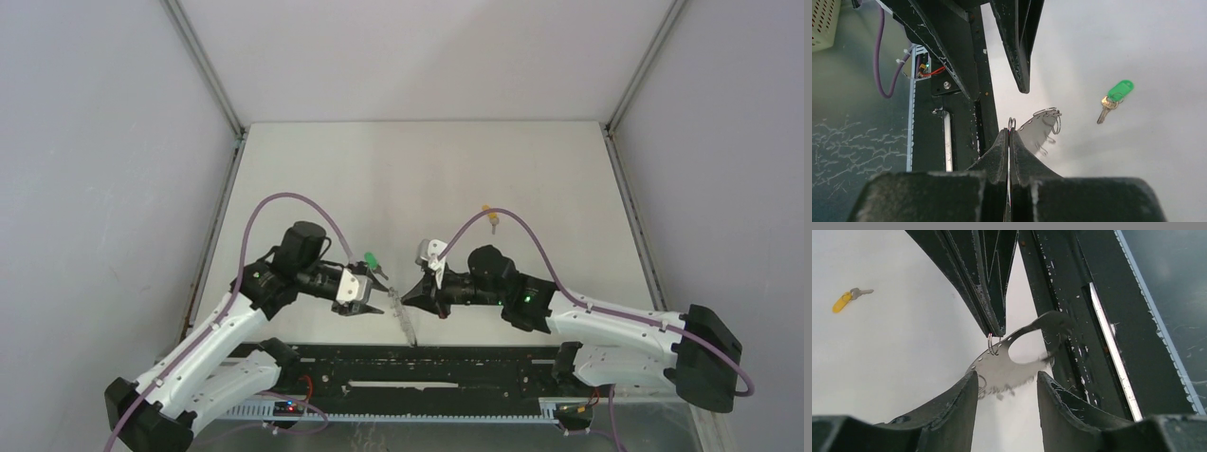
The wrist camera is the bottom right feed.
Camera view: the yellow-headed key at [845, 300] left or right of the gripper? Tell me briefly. Left!
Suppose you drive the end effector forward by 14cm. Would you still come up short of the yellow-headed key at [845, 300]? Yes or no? yes
